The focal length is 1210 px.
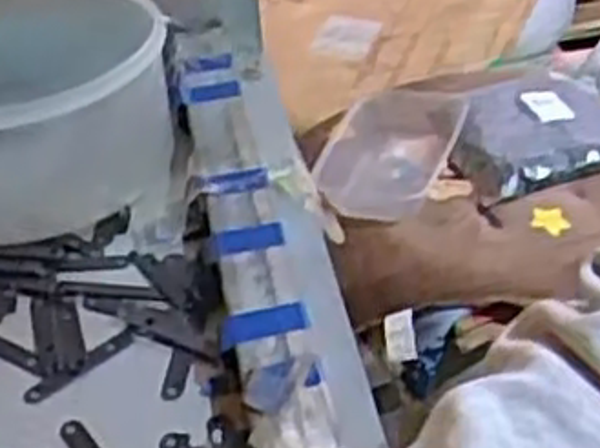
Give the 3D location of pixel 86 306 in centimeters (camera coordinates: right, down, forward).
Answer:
(-8.9, 3.5, 50.7)

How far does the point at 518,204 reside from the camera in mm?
1044

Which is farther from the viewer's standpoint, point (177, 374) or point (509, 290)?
point (509, 290)

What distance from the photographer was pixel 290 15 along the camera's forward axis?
7.091 feet

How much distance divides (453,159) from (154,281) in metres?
0.606

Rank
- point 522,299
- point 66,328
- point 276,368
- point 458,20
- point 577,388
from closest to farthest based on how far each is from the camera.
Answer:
1. point 577,388
2. point 276,368
3. point 66,328
4. point 522,299
5. point 458,20

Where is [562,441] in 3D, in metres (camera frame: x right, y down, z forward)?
(0.069, 0.057, 0.311)

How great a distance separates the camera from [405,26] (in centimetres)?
207.2

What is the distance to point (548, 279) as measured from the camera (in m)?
0.964

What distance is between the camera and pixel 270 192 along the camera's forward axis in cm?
53.3

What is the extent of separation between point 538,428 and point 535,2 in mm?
1863

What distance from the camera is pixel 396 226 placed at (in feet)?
3.376

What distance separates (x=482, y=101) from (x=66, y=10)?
56.1 centimetres

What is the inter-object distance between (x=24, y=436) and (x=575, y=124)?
0.748m

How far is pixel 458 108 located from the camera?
1110 millimetres

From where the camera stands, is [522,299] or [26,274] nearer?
[26,274]

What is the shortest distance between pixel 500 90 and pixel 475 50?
3.066 ft

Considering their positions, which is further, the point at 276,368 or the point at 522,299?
the point at 522,299

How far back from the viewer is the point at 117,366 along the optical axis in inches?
18.72

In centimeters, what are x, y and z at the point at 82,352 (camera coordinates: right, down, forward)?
(-8.6, 5.1, 48.2)

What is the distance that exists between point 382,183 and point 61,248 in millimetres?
573

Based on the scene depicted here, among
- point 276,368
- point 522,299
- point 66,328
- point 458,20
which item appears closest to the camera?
point 276,368

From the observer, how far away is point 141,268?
526mm
